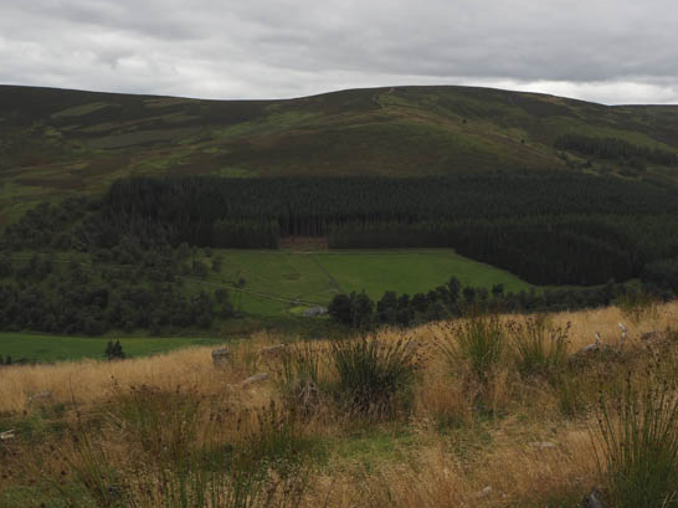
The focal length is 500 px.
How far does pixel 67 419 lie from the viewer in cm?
875

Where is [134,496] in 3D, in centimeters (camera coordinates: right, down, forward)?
(-151, 183, 416)

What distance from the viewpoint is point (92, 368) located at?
1354 cm

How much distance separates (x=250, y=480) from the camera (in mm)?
3397

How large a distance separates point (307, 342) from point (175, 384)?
250 cm

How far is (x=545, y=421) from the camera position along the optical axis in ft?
19.5

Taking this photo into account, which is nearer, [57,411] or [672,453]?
[672,453]

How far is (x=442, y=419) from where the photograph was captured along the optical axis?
6.72m

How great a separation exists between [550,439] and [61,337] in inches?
3567

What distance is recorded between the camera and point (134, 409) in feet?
24.6

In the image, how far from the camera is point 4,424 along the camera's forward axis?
8.85m

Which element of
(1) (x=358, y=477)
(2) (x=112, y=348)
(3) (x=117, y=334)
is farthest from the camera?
(3) (x=117, y=334)

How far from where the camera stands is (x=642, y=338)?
28.2ft

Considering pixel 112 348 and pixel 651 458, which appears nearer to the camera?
pixel 651 458

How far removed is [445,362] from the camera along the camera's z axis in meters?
8.45

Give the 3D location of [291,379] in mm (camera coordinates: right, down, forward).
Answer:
(-666, 1865, 7777)

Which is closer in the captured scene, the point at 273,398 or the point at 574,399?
the point at 574,399

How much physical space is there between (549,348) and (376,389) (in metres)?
2.99

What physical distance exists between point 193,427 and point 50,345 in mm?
75901

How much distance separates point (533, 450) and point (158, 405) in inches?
205

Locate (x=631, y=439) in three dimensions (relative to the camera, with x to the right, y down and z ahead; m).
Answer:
(2.51, 1.59, 4.13)

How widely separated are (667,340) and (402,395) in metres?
4.84

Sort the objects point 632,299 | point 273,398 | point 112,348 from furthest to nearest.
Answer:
point 112,348, point 632,299, point 273,398
